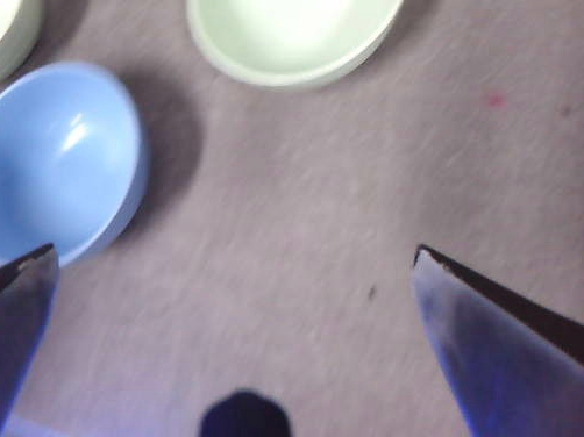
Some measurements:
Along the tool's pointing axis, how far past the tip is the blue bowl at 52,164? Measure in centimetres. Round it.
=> 26 centimetres.
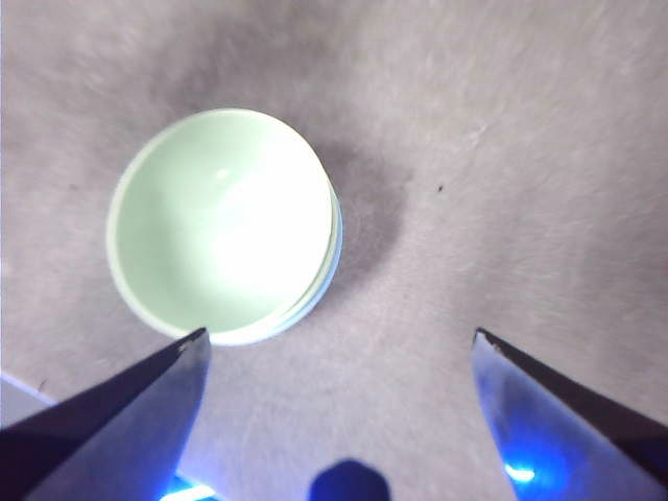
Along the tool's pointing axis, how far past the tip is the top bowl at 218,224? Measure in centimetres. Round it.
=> 22 centimetres.
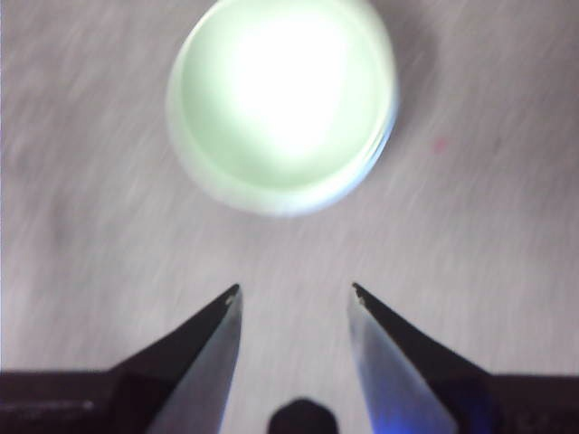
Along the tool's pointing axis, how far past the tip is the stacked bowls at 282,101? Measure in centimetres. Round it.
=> 20 centimetres.
